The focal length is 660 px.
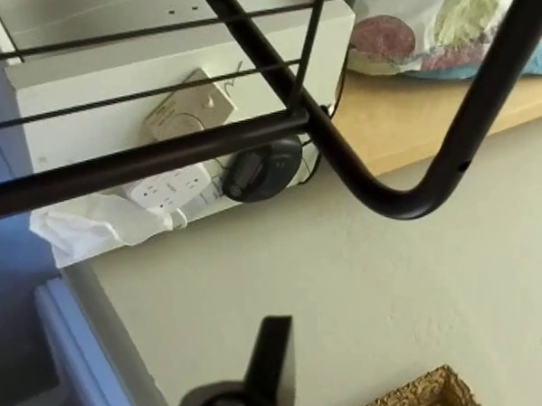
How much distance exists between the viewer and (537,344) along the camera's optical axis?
1.102 m

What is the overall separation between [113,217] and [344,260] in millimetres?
410

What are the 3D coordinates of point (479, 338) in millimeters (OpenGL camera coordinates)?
(358, -233, -1097)

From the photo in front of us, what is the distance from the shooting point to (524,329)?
3.676 feet

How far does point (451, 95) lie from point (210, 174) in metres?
0.532

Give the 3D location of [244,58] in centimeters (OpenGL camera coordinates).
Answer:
(-3.2, 18.9, -89.9)

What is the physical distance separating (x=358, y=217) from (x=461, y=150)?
97.4 cm

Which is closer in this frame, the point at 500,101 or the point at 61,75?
the point at 500,101

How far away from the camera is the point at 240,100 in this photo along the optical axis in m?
0.963

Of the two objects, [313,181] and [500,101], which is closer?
[500,101]

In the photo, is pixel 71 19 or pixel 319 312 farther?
pixel 319 312

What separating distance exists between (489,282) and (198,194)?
0.554 meters

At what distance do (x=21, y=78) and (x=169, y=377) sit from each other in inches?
18.17

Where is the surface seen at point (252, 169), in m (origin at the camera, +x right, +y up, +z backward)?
(-0.024, 0.048, -0.990)

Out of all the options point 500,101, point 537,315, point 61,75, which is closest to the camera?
point 500,101

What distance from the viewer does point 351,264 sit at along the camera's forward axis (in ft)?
3.800

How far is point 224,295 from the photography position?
1088mm

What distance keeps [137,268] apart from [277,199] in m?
0.281

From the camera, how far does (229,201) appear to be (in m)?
1.073

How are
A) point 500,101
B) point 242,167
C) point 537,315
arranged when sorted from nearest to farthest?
point 500,101
point 242,167
point 537,315

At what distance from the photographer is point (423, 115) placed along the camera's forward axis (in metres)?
1.203

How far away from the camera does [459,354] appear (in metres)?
1.074

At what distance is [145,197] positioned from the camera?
948mm
